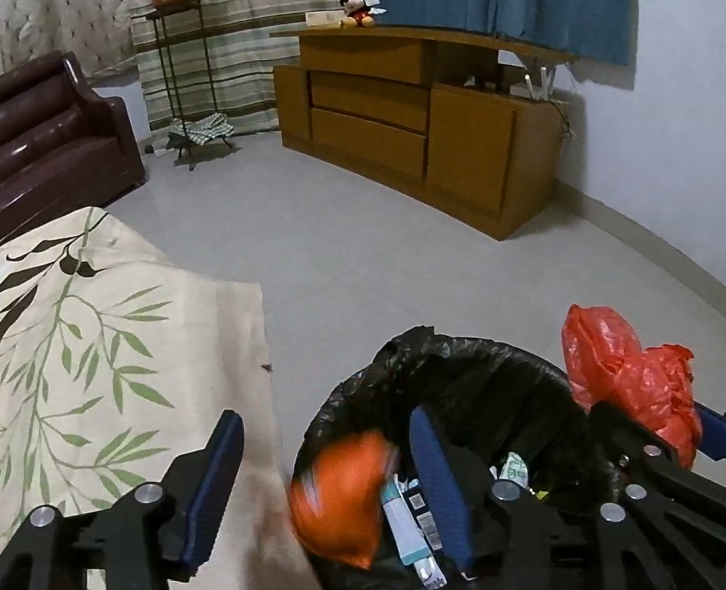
the surface at <637, 399> or the surface at <537, 284> nearer to camera Answer: the surface at <637, 399>
The surface at <47, 417> vs the surface at <35, 127>, which is nearer the lens? Answer: the surface at <47, 417>
Give an estimate of the distance between the surface at <80, 288> and the surface at <537, 284>. Use millimetres. Answer: approx. 1203 mm
Is the surface at <171, 153> more than 1400 mm from where the picture was taken? True or false? Answer: true
